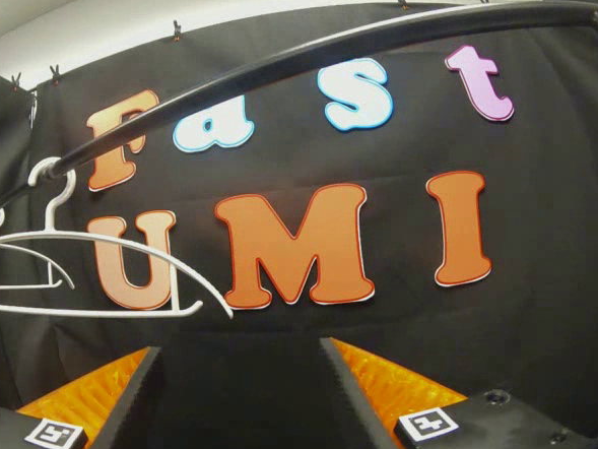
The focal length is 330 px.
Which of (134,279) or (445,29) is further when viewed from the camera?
(134,279)

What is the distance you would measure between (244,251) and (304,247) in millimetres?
145

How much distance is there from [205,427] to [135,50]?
142.0cm

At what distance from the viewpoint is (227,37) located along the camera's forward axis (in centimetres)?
84.5

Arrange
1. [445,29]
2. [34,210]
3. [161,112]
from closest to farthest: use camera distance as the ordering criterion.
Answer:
[445,29], [161,112], [34,210]

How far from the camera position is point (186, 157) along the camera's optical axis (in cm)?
79.2

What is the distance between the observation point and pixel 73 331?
805 millimetres

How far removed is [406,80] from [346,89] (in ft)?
0.58

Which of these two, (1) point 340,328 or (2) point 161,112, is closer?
(2) point 161,112

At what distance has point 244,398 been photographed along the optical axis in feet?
2.56

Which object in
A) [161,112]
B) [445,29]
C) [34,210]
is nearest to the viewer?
[445,29]

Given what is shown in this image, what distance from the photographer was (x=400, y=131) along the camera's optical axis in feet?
2.52

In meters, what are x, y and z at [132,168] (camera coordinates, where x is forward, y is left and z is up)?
(0.797, 0.454, 0.177)

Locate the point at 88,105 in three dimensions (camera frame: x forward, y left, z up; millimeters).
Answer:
(837, 675, 451)

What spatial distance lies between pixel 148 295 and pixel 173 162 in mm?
413

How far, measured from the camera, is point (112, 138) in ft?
0.81

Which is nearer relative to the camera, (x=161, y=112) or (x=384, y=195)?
(x=161, y=112)

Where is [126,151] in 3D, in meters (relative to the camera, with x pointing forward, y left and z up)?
(0.801, 0.481, 0.234)

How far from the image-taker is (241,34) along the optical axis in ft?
2.77

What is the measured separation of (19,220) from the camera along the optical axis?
0.71 metres

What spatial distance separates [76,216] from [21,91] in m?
0.66

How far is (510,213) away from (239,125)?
77.0 cm

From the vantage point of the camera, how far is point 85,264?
2.623 ft
